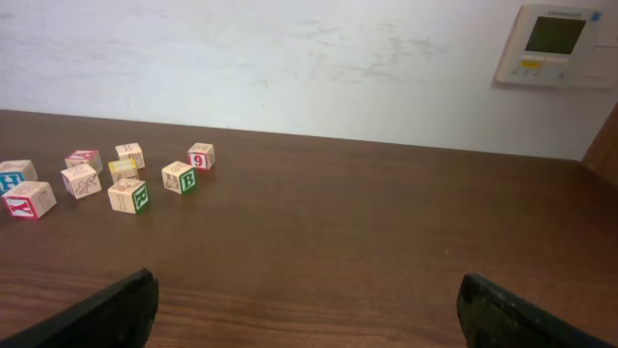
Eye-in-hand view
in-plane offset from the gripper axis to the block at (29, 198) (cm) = left by 30.5; down by 9.6
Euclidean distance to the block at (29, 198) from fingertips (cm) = 39.0
